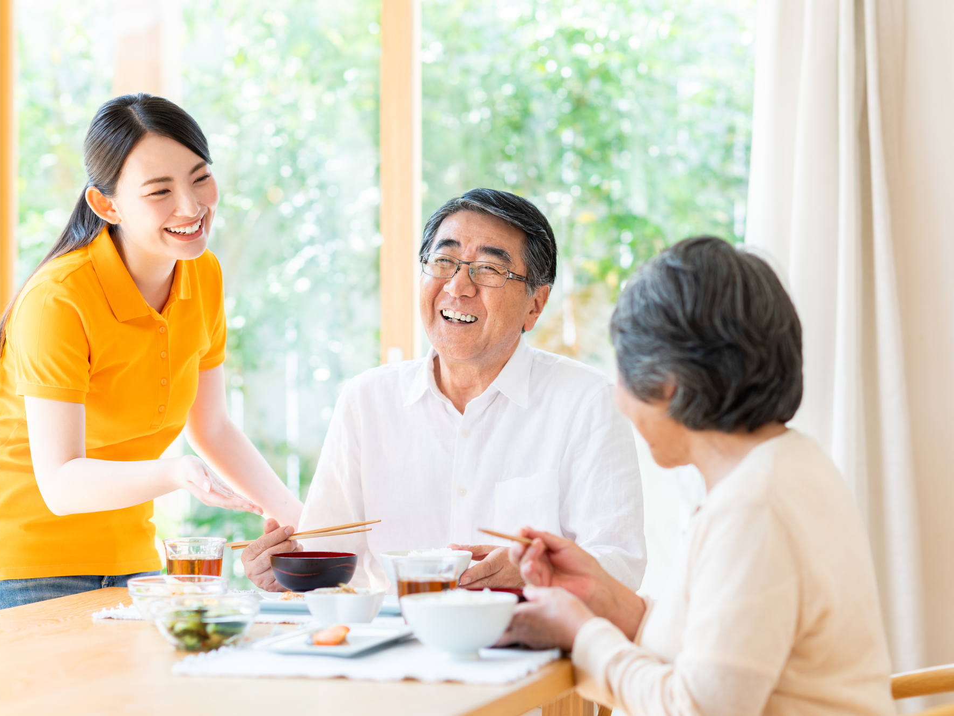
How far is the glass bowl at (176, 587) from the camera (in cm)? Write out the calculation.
Edges: (128, 593), (226, 588)
Actual size: about 11.4 cm
Size in the image = sqrt((226 - 128)^2 + (593 - 588)^2) = 98 px
Focal length: about 2530 px
Distance = focal length * actual size / size in the image = 2530 * 11.4 / 98 = 294.3 cm
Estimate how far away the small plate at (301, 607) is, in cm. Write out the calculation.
Edges: (260, 603), (399, 605)
Actual size: about 16.8 cm
Size in the image = sqrt((399 - 260)^2 + (605 - 603)^2) = 139 px
Distance = focal length * actual size / size in the image = 2530 * 16.8 / 139 = 305.8 cm
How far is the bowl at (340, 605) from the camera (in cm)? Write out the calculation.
Edges: (305, 601), (383, 601)
Actual size: about 9.0 cm
Size in the image = 383 - 305 = 78 px
Distance = focal length * actual size / size in the image = 2530 * 9.0 / 78 = 291.9 cm
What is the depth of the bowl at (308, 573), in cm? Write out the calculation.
Edges: (271, 565), (356, 565)
Actual size: about 10.8 cm
Size in the image = 356 - 271 = 85 px
Distance = focal length * actual size / size in the image = 2530 * 10.8 / 85 = 321.5 cm
